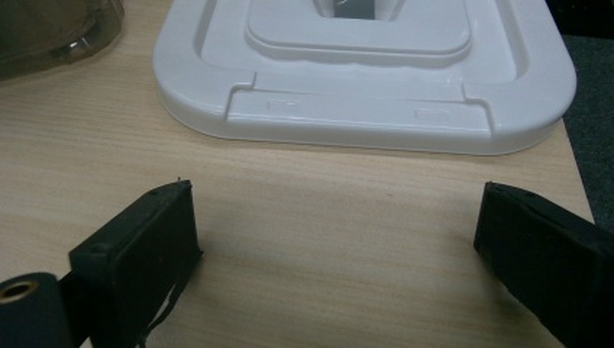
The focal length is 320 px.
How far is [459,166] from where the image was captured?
0.363 ft

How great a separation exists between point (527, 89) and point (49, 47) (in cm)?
19.2

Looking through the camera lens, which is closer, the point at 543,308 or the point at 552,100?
the point at 543,308

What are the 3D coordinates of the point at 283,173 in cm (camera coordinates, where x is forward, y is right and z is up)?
(11.0, -0.8, 0.0)

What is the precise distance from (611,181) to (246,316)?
0.753 m

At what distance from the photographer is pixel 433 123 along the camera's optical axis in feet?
0.353

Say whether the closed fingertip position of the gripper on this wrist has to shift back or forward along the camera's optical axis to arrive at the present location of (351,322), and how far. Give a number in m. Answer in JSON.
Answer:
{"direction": "back", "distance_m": 0.026}

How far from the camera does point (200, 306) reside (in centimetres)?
8.8

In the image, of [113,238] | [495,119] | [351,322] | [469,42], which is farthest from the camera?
[469,42]

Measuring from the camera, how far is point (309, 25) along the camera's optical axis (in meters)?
0.132

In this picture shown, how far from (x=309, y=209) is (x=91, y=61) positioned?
0.396 feet

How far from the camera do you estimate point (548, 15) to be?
0.131m

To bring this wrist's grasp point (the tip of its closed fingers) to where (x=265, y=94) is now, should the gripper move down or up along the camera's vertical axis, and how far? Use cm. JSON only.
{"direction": "up", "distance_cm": 3.5}

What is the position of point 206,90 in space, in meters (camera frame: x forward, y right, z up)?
(0.113, -0.036, 0.030)

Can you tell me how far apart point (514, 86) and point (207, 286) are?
0.124 metres

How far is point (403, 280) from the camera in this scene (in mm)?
91

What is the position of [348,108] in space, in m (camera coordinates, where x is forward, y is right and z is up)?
(0.111, 0.015, 0.023)

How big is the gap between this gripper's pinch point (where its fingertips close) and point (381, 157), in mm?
22

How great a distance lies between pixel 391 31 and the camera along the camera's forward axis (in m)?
0.130

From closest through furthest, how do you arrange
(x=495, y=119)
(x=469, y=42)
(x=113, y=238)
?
(x=113, y=238) < (x=495, y=119) < (x=469, y=42)

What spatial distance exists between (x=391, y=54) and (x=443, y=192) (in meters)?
0.058

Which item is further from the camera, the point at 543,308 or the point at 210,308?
the point at 210,308

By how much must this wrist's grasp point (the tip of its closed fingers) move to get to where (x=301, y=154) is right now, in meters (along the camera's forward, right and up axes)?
(0.001, -0.010, 0.013)

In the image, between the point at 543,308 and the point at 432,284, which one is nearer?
the point at 543,308

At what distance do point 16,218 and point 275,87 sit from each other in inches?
3.81

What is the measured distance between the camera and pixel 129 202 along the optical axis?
0.105 meters

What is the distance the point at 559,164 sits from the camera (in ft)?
0.363
